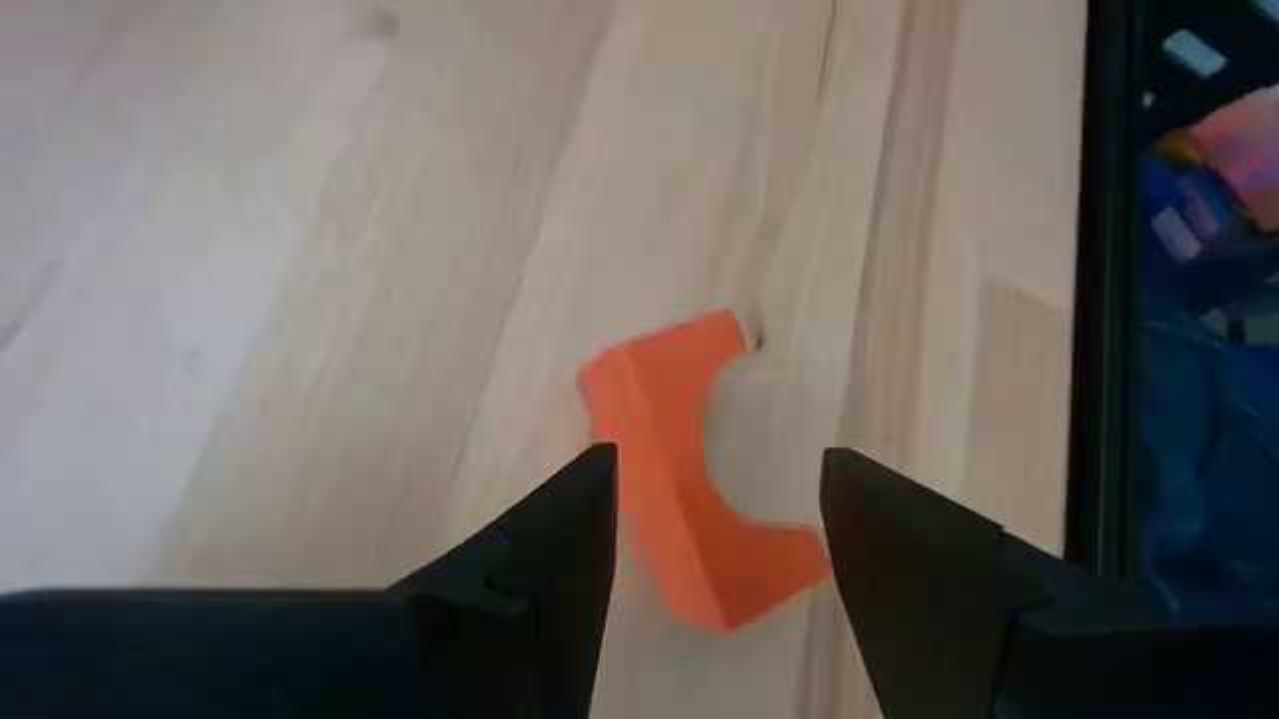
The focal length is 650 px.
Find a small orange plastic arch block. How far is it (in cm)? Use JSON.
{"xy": [730, 562], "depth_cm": 12.9}
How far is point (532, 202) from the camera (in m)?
0.161
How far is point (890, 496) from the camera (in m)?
0.083
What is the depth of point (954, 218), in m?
0.218
